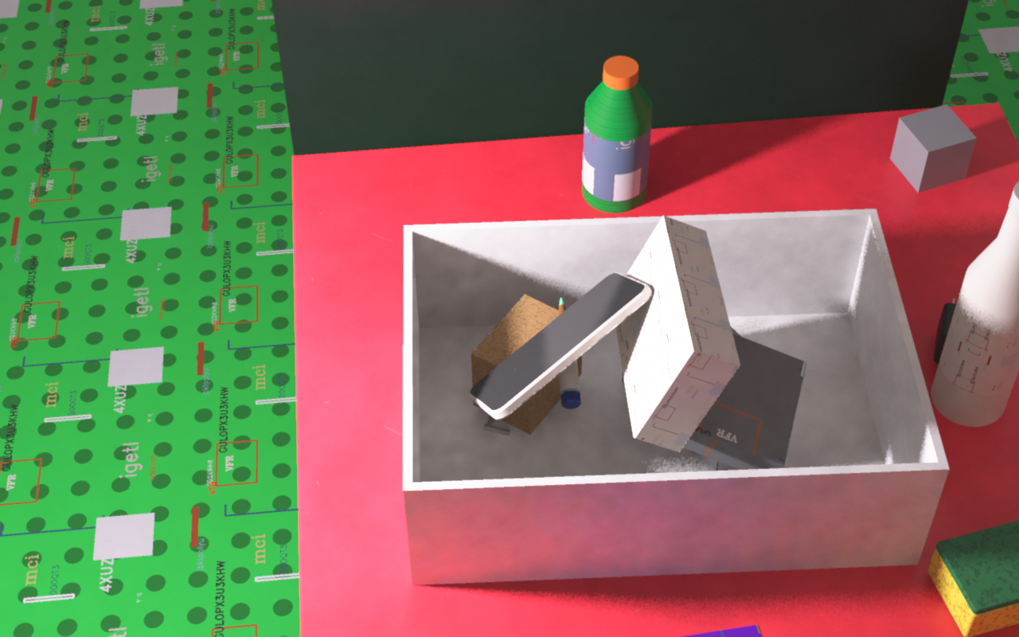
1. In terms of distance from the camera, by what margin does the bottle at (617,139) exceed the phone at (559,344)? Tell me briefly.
Approximately 0.7 feet.
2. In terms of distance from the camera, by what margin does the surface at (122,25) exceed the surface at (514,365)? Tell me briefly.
Approximately 4.9 feet.
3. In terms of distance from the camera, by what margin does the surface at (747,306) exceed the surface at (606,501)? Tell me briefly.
Approximately 0.8 feet.
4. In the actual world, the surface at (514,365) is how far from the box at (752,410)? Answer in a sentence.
That's roughly 0.6 feet.
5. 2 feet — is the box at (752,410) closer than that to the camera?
no
